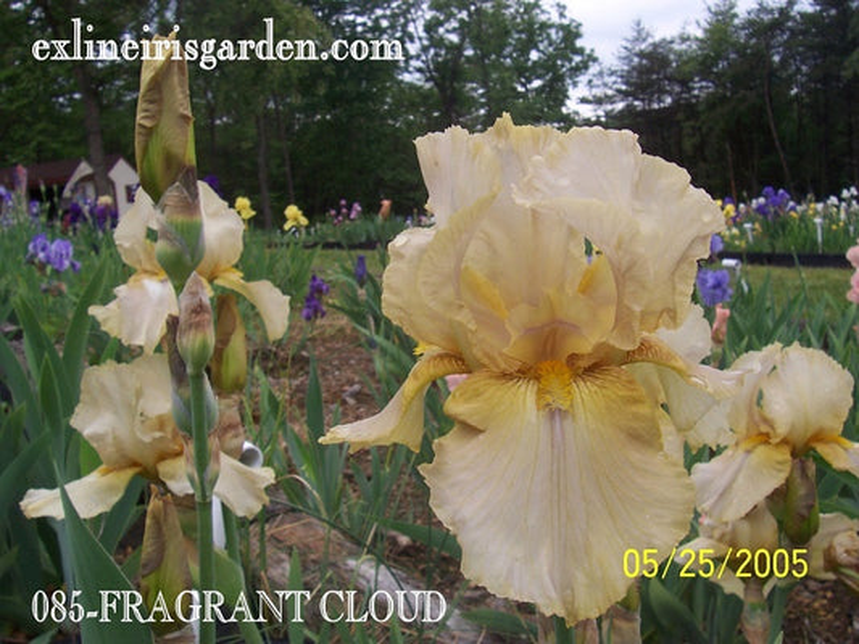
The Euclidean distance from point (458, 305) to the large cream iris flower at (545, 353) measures 3 cm.
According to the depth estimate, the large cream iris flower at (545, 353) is 38 cm from the camera.
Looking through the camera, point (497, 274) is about 38 cm away.
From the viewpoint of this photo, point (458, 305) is 37 cm away.
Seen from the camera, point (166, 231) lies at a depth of 36 cm.
